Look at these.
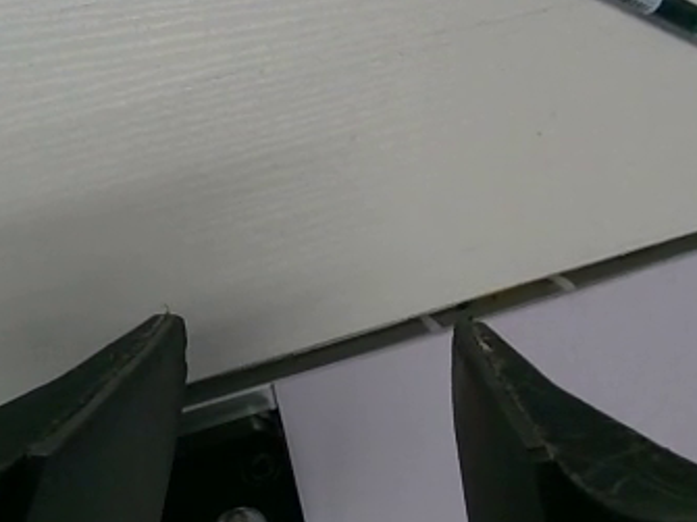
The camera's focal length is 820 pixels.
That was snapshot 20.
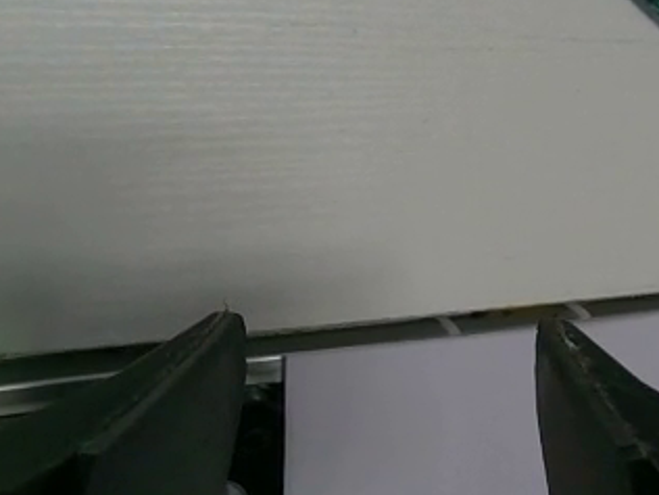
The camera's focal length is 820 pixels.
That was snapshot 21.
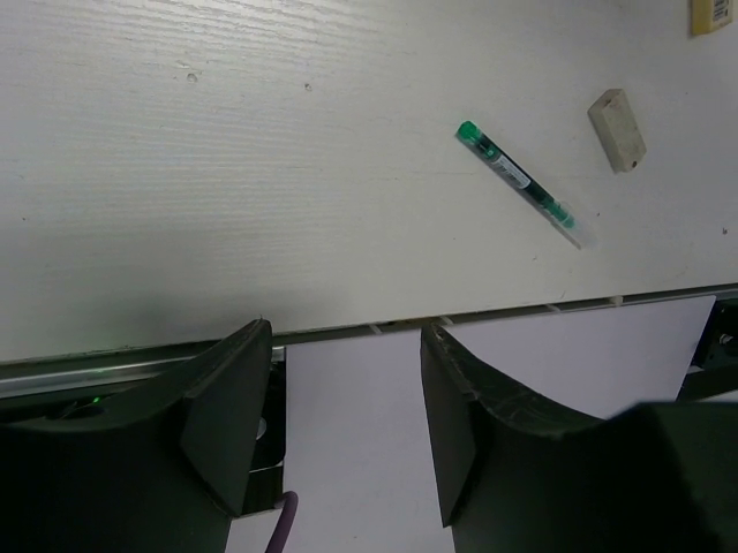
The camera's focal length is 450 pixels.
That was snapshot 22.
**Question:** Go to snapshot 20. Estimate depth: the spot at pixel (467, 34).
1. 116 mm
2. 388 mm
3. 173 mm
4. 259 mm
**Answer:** 4

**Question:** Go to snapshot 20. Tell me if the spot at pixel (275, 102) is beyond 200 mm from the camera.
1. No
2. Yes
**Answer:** 2

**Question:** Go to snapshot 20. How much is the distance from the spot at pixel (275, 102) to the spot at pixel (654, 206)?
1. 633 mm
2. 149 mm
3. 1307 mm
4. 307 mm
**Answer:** 2

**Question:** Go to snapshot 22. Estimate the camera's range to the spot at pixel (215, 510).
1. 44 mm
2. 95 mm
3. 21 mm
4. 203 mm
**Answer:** 2

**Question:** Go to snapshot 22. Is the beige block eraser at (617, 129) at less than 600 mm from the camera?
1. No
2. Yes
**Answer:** 2

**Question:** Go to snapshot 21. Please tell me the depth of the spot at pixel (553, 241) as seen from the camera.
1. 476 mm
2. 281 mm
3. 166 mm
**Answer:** 2

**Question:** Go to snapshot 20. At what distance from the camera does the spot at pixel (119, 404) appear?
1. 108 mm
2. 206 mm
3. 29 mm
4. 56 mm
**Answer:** 1

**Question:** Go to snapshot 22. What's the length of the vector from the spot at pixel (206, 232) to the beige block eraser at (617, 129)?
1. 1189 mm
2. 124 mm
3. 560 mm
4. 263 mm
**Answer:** 4

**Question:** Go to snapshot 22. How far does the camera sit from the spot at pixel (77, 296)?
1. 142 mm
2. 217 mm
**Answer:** 2

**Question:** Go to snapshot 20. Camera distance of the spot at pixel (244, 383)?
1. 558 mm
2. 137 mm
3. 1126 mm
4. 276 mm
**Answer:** 4

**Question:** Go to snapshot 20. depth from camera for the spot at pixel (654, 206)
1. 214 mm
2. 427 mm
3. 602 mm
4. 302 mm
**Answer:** 4

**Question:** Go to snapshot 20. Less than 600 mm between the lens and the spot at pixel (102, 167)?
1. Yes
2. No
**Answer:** 1

